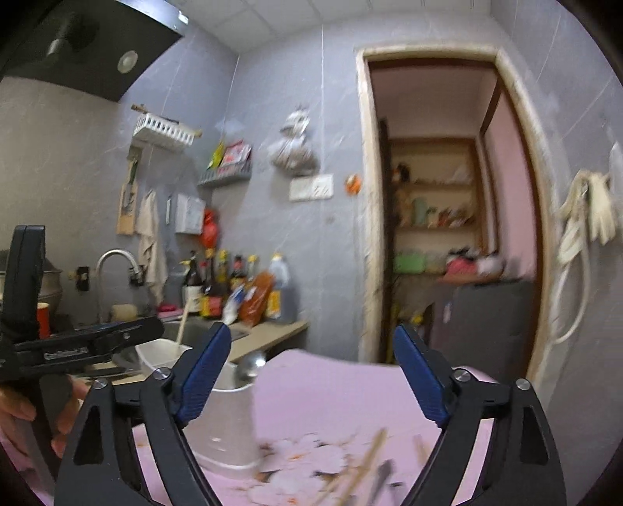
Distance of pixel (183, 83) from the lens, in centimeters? 81 cm
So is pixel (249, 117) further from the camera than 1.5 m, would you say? no
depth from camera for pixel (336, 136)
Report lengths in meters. 0.84 m
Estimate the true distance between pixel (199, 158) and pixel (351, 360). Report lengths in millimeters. 1114 mm
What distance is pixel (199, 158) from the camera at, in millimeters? 1000 mm
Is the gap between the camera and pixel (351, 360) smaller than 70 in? yes
